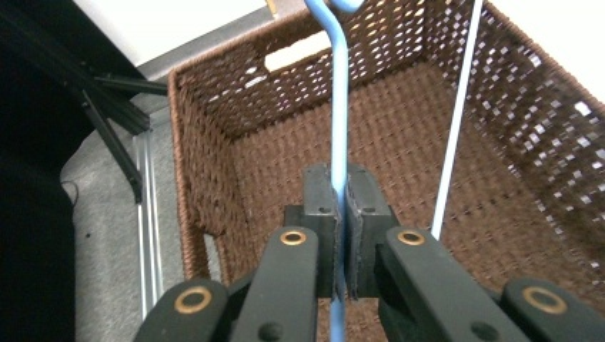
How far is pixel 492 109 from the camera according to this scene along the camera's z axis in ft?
0.88

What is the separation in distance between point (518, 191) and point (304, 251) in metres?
0.27

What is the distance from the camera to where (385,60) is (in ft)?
1.13

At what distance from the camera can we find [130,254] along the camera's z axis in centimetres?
105.6

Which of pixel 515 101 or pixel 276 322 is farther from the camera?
pixel 515 101

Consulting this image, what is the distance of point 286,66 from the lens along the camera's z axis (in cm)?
31.3

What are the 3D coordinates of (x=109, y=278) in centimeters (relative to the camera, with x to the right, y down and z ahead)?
(-64.7, 36.6, 103.3)

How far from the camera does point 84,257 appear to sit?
1.09m

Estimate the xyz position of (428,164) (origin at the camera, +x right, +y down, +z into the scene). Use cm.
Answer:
(12.3, -0.5, 29.7)

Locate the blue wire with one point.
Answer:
(340, 143)

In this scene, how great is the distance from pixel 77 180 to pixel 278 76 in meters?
1.31

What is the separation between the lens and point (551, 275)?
0.23 m

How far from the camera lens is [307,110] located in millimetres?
361

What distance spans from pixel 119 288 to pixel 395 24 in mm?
1124

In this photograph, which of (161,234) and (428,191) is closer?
(428,191)

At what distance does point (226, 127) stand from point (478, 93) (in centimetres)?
25.7

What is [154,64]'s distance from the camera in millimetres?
1406

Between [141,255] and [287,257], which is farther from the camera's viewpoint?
[141,255]

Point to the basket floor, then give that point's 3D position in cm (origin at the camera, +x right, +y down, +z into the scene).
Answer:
[400,143], at (10.1, -2.7, 31.4)
